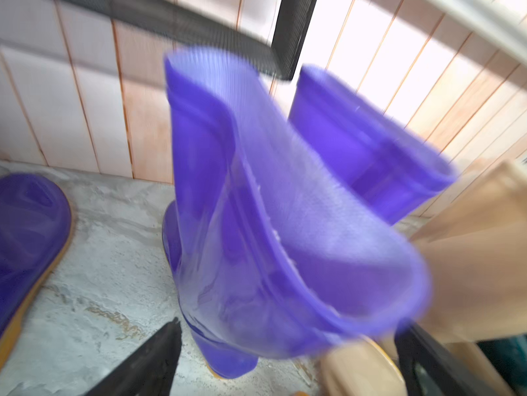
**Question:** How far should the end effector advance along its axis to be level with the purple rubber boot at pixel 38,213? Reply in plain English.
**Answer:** Measured along the approach axis, the fingertips are short of the purple rubber boot at pixel 38,213 by 15.4 cm.

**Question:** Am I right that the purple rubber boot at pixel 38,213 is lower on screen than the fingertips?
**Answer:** No.

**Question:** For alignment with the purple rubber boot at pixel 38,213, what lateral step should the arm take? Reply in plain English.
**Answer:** To line the gripper up with the purple rubber boot at pixel 38,213, it needs to move 28.0 cm left.

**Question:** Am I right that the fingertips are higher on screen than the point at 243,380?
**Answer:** Yes.

